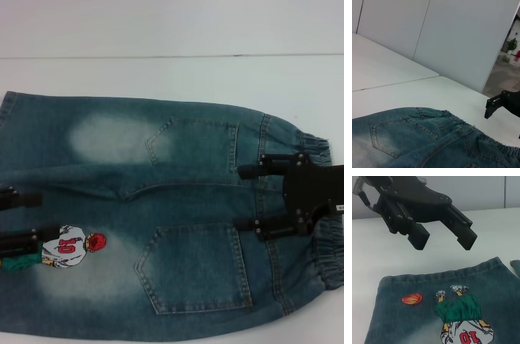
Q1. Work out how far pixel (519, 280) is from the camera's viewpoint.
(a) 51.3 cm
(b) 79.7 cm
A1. (a)

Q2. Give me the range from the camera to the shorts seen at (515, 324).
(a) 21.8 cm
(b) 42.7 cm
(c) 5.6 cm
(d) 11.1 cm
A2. (b)

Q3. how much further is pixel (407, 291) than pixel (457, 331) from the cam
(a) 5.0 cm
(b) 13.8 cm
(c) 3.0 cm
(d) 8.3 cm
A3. (d)

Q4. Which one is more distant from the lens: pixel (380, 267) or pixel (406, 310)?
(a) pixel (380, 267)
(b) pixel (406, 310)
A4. (a)

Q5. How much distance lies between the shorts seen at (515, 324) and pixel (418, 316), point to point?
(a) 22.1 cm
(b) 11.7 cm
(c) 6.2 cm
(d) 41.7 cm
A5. (b)

